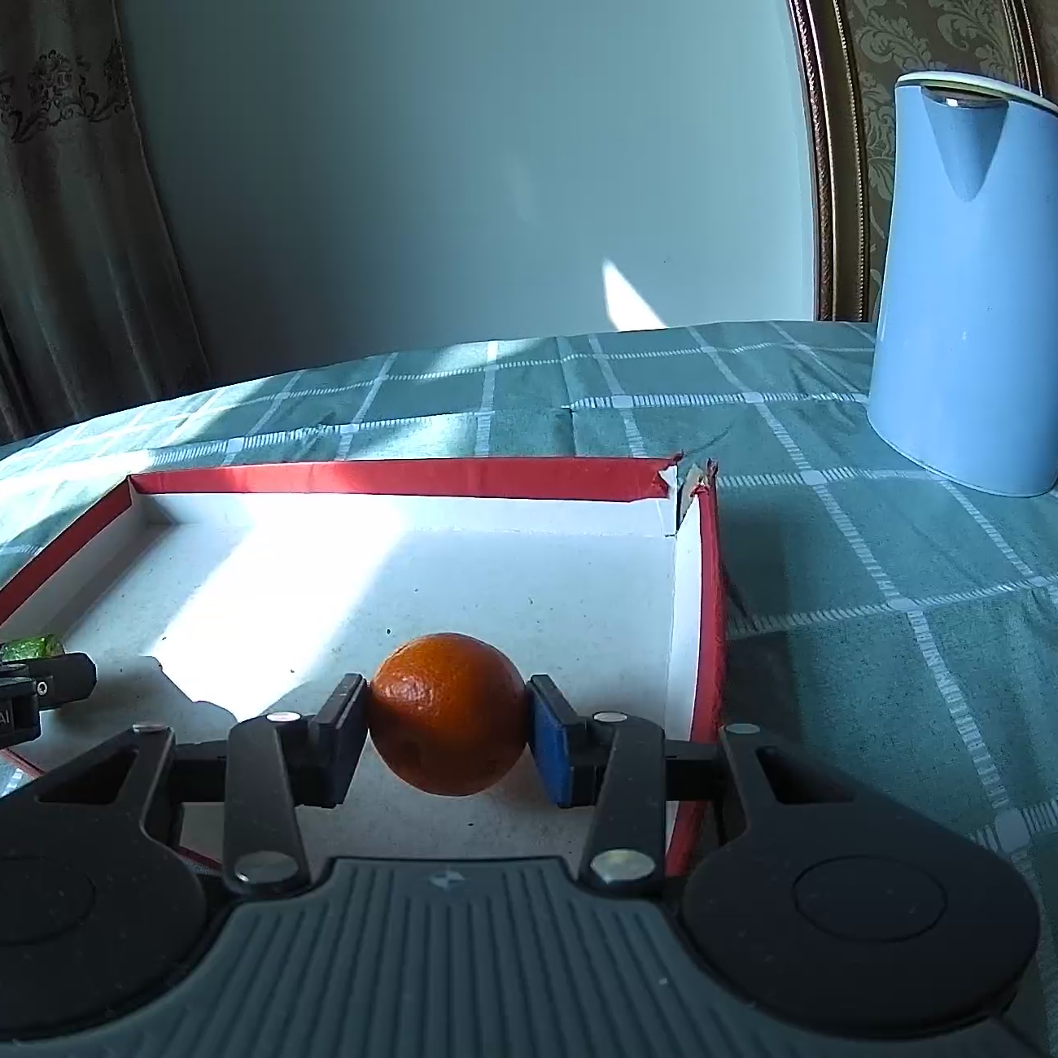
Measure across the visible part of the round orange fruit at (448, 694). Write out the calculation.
True size: about 3.6 cm
Edge pixels: (448, 633), (448, 795)
Size in the image = 795 - 633 = 162 px
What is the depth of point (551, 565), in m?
0.25
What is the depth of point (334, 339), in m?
1.13
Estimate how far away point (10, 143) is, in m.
0.68
